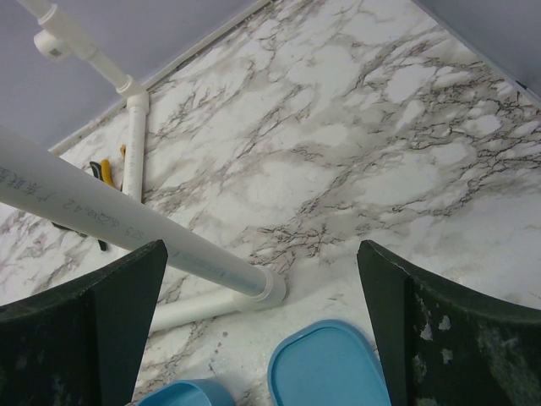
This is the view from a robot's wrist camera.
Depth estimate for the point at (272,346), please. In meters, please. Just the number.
0.321
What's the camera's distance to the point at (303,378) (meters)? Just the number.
0.294
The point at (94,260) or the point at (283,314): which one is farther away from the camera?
point at (94,260)
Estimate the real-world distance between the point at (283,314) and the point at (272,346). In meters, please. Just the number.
0.032
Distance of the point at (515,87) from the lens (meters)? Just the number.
0.322
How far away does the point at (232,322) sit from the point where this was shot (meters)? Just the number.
0.347
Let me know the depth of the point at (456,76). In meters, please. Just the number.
0.350
